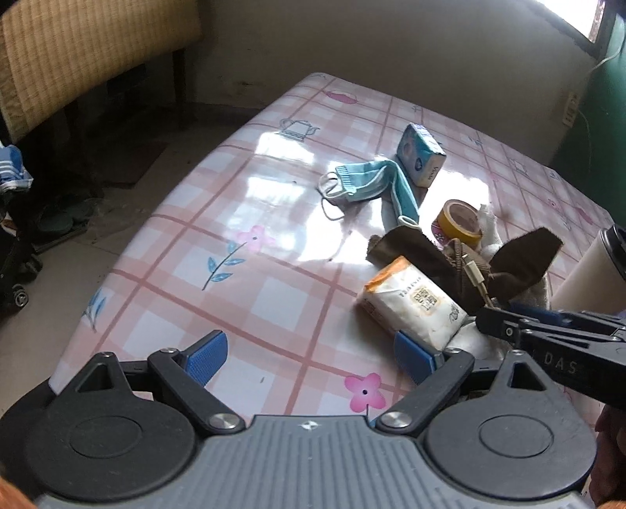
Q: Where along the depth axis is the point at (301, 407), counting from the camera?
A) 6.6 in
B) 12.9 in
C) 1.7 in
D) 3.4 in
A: A) 6.6 in
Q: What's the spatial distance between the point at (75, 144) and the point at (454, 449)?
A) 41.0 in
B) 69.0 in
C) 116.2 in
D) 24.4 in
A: A) 41.0 in
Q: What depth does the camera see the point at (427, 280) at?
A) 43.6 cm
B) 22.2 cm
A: B) 22.2 cm
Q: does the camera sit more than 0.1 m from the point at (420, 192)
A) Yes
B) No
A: A) Yes
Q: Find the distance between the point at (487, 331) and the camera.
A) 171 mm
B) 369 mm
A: A) 171 mm
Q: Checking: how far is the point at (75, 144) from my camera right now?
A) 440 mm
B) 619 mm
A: B) 619 mm
